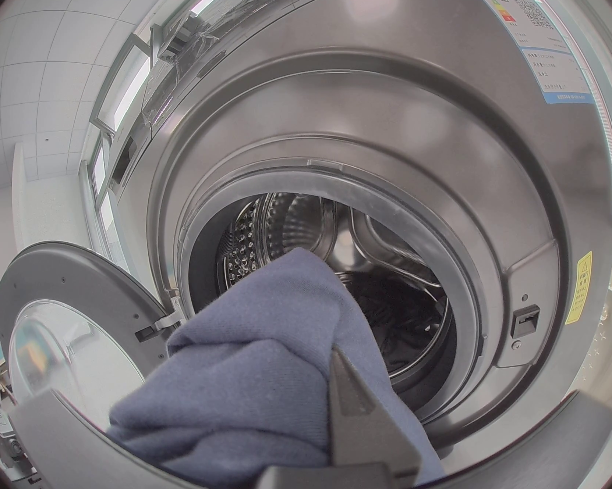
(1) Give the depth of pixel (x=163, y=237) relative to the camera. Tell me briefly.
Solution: 0.213m, roughly.
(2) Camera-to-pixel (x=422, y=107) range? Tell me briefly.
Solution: Close to 0.080m.
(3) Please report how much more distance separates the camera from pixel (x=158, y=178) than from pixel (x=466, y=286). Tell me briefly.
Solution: Roughly 0.087m farther from the camera.
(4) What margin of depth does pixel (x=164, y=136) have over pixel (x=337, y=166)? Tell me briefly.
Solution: Close to 0.048m.
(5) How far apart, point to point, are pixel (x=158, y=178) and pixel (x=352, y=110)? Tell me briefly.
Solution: Looks like 0.217m.
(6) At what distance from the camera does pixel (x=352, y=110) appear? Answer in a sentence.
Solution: It's roughly 0.097m from the lens.
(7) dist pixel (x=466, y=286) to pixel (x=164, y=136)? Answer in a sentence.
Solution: My estimate is 0.297m.
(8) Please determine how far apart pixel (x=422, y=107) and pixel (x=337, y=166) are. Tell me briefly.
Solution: Estimated: 0.061m.
